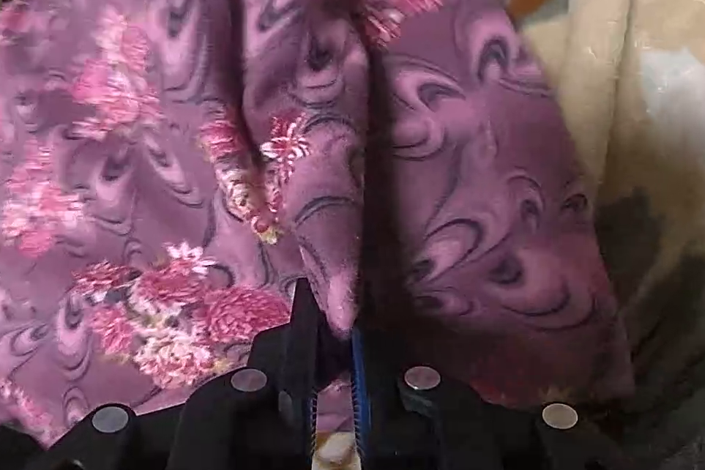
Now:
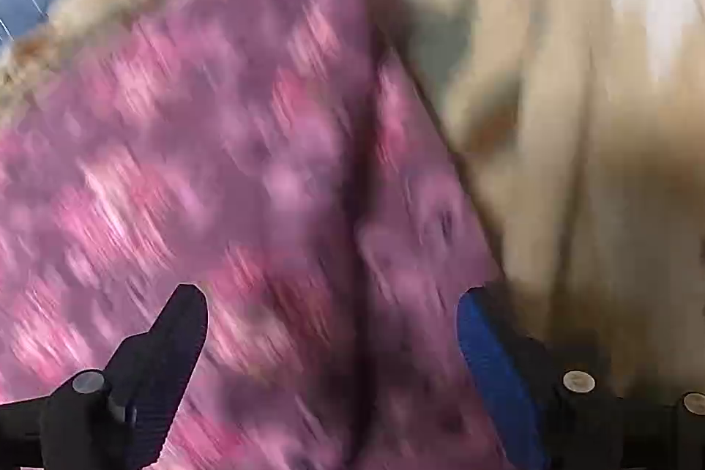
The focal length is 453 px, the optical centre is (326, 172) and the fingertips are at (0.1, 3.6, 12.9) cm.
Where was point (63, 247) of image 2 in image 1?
[70, 115]
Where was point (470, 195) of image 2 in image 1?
[524, 40]
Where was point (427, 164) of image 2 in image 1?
[478, 5]
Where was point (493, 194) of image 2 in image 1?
[544, 46]
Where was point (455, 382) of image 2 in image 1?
[511, 219]
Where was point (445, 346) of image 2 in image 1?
[496, 185]
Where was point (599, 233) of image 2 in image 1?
[648, 92]
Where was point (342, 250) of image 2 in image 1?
[361, 80]
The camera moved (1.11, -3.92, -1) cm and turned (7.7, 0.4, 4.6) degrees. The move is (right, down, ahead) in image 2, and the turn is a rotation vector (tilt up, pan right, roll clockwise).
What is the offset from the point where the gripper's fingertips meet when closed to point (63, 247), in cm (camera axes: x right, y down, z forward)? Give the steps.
In image 1: (70, 115)
Lens distortion: too large to triangulate
Depth by eye ≈ 21.5 cm
Right of the camera ≈ -14.4 cm
Down from the camera ≈ 4.1 cm
From the fingertips = (right, down, depth) − fingertips = (-14.4, 4.1, 21.5) − (0.1, 3.6, 12.9) = (-14.5, 0.5, 8.6) cm
Between the fingers? no
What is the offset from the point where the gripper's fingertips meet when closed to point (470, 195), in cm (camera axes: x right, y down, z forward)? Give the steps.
In image 1: (524, 40)
Lens distortion: too large to triangulate
Depth by eye ≈ 16.5 cm
Right of the camera ≈ 5.4 cm
Down from the camera ≈ 0.9 cm
From the fingertips = (right, down, depth) − fingertips = (5.4, 0.9, 16.5) − (0.1, 3.6, 12.9) = (5.3, -2.7, 3.6) cm
Between the fingers? no
